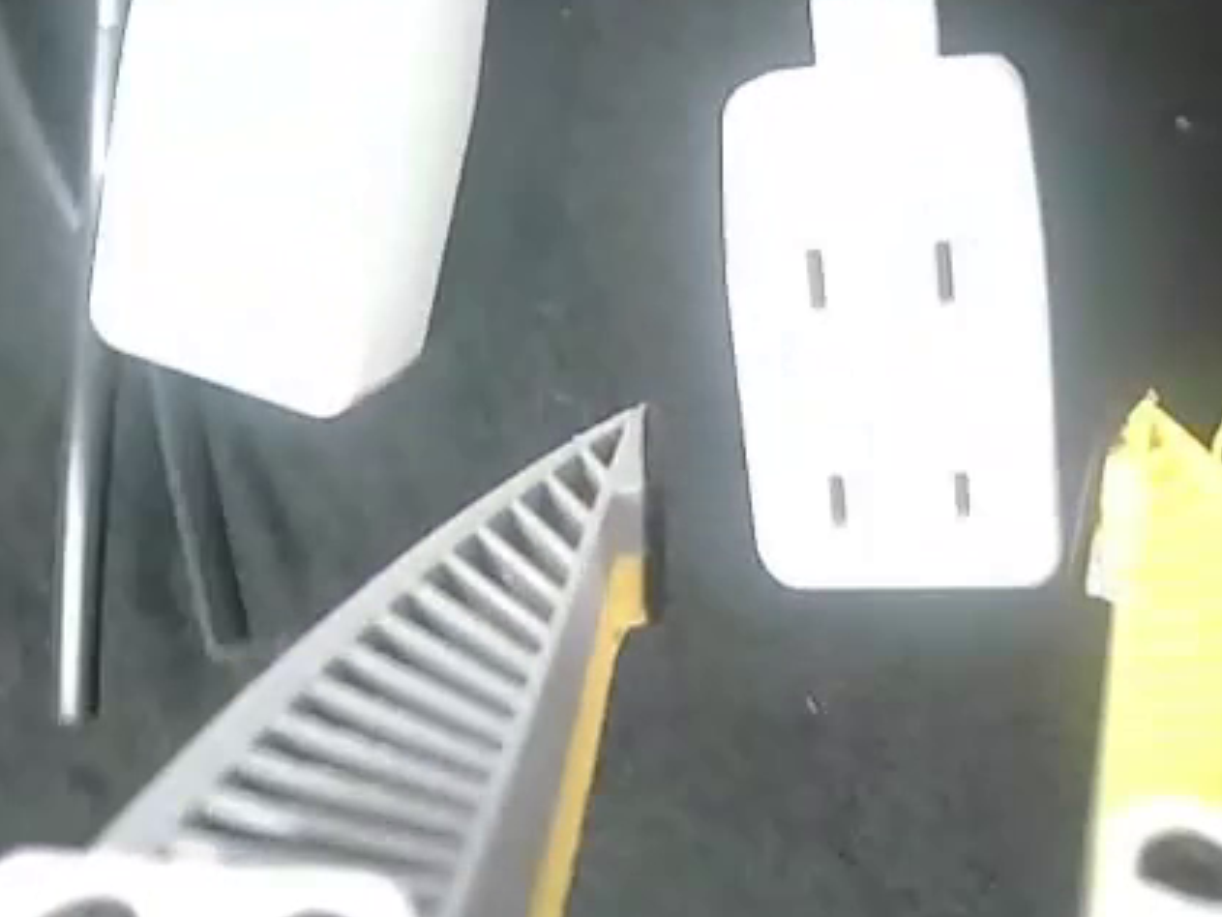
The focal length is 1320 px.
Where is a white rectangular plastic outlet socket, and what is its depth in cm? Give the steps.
Pixel: (889, 288)
Opposite edges: (727, 299), (1046, 278)
Size in pixels = √((1046 − 727)² + (299 − 278)²) = 320 px
Physical size ≈ 2.7 cm
Distance from the camera = focal length × physical size / size in pixels = 1320 × 2.7 / 320 = 11.1 cm
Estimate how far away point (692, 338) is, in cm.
14.5
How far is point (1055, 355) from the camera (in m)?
0.136
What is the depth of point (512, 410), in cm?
15.4
